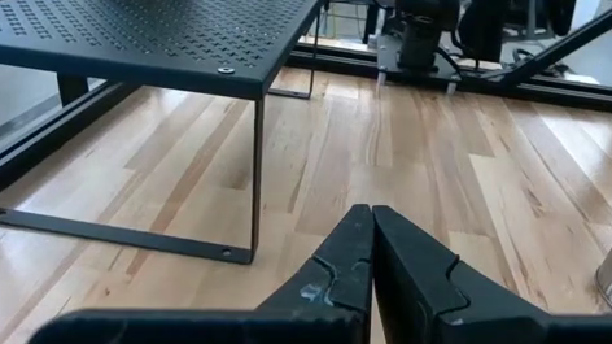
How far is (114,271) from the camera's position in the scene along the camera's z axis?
0.952 feet

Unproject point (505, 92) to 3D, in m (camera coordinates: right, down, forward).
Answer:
(0.311, -0.123, 0.631)

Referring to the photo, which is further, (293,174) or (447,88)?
(447,88)

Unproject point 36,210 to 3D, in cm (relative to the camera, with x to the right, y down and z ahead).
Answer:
(-20.6, 3.0, 33.6)

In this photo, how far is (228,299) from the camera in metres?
0.279

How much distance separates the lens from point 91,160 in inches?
15.76

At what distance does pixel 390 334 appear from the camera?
3.30 inches

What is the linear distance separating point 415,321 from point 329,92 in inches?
21.17

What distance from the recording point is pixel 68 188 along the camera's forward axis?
0.362 meters

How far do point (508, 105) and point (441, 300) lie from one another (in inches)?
24.79

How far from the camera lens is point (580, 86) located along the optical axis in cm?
64.4

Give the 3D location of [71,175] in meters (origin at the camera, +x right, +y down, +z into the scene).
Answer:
(-0.202, 0.003, 0.376)

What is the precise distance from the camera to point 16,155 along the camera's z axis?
0.361 meters

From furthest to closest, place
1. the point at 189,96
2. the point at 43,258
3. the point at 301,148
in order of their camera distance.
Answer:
the point at 189,96 > the point at 301,148 > the point at 43,258

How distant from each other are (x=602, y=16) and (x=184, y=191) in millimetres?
604

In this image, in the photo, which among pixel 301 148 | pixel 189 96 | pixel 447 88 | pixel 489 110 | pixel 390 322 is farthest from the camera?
pixel 447 88

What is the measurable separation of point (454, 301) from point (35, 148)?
0.414 metres

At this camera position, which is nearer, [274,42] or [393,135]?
[274,42]

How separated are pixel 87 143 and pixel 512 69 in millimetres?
585

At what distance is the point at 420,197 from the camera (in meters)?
0.392

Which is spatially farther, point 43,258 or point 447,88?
point 447,88

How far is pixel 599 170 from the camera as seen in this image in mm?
465

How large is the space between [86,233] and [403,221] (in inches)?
11.45
